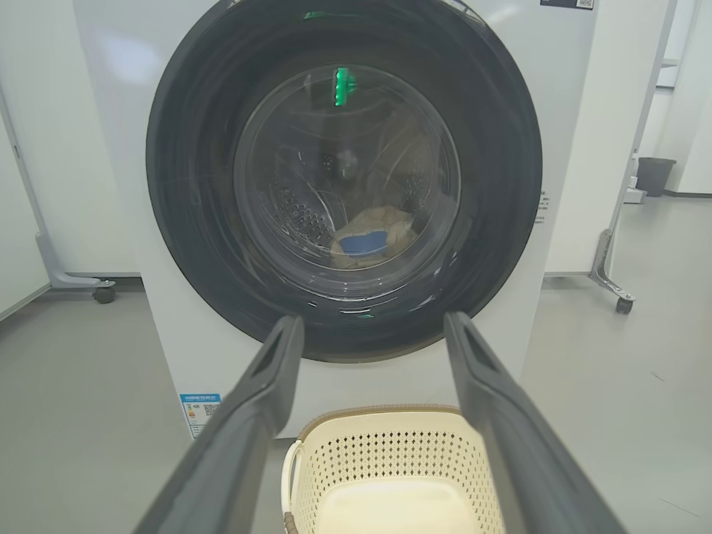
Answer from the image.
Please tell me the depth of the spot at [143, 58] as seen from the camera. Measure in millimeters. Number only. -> 403
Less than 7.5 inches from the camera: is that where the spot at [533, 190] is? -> no
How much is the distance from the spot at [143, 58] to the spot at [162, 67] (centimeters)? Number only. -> 2.1
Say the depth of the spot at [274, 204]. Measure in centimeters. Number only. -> 51.5
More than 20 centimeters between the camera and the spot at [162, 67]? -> yes
